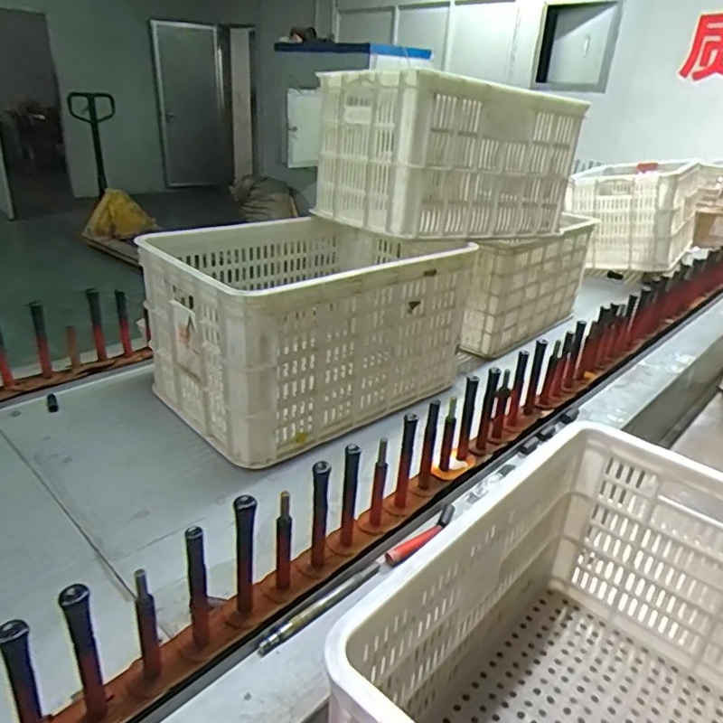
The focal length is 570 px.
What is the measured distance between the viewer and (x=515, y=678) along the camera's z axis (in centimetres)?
76.8

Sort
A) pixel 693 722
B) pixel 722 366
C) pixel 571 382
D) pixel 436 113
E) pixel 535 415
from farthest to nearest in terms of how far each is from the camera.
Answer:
pixel 722 366
pixel 571 382
pixel 535 415
pixel 436 113
pixel 693 722

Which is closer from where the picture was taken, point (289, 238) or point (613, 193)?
point (289, 238)

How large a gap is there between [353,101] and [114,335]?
68.6cm

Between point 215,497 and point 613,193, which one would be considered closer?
point 215,497

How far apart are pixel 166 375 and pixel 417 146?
1.968ft

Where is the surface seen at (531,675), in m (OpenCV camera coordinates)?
(0.230, 0.423, 0.768)

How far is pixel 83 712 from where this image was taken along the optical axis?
1.652ft

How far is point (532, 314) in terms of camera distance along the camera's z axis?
4.528 feet

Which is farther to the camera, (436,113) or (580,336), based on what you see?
(580,336)

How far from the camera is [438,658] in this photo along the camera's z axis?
0.659 m

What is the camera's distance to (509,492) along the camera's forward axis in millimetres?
655

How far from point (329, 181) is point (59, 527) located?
0.769m

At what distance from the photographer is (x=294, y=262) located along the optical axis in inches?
47.75

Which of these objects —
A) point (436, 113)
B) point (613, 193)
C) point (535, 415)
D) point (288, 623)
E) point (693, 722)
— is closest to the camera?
point (288, 623)

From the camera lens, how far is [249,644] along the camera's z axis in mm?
589

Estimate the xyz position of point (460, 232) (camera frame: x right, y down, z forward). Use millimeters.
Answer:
(185, -241, 1065)

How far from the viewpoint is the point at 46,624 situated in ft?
1.994

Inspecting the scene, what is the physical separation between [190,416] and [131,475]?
149mm

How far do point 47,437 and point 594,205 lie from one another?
1.804m

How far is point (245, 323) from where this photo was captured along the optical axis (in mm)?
766

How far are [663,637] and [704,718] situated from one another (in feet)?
0.355

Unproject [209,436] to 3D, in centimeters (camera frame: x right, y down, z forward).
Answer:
(-25.3, 12.5, 94.7)
